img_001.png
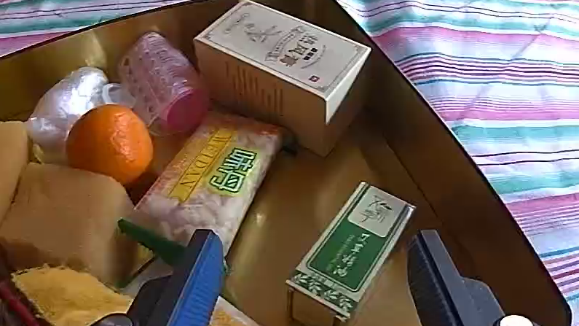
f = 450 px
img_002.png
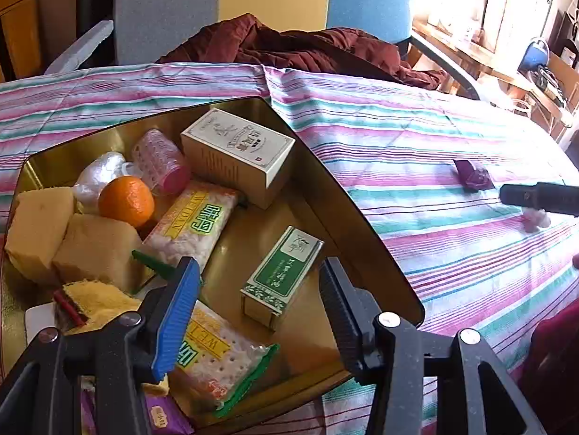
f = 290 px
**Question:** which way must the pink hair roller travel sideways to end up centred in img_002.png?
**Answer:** right

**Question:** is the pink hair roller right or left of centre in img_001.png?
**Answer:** left

